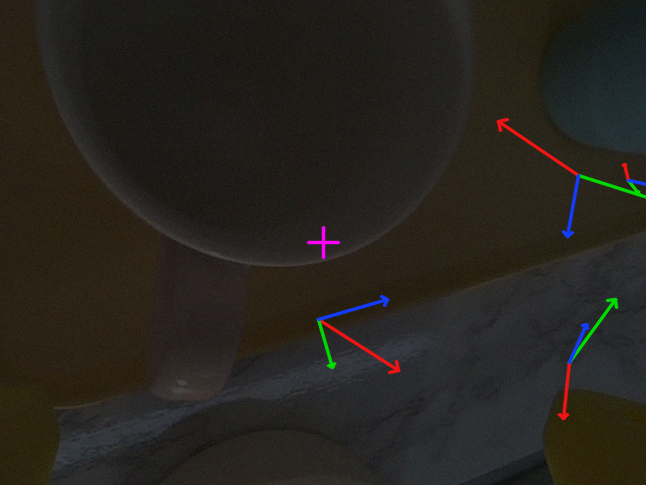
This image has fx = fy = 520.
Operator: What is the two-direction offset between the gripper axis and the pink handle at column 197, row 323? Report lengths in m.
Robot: Left: 0.021 m; up: 0.009 m
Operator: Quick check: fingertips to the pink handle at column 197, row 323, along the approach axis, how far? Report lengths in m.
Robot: 0.016 m
